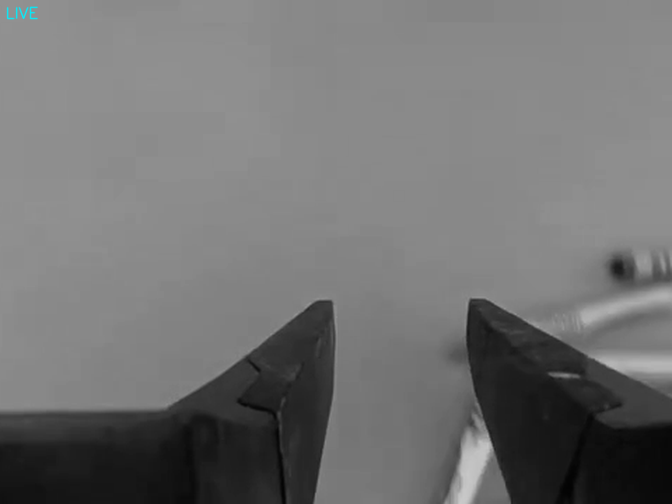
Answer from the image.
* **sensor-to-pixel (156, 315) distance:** 14.8 centimetres
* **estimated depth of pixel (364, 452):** 14.0 centimetres
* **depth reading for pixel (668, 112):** 15.6 centimetres
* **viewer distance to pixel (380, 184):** 15.4 centimetres
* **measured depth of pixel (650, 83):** 15.8 centimetres
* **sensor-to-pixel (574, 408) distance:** 6.2 centimetres
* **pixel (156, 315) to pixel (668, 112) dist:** 18.9 centimetres
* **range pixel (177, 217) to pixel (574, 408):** 12.9 centimetres
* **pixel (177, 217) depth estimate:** 15.3 centimetres
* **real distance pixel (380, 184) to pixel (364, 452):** 8.6 centimetres
